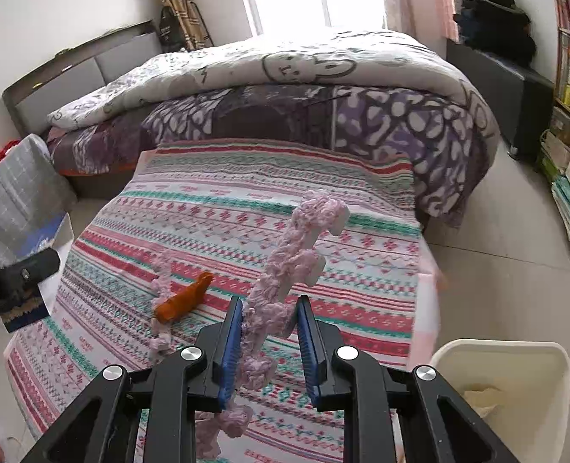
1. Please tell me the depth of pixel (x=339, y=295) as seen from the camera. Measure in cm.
about 26.8 cm
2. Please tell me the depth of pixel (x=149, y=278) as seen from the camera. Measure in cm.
about 32.8 cm
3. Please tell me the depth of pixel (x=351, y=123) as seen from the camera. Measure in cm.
about 43.8 cm
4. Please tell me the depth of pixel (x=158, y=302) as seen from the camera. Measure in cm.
about 28.5 cm
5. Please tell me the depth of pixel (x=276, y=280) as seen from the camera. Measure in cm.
about 12.6 cm
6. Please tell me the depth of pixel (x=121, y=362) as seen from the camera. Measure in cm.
about 24.4 cm
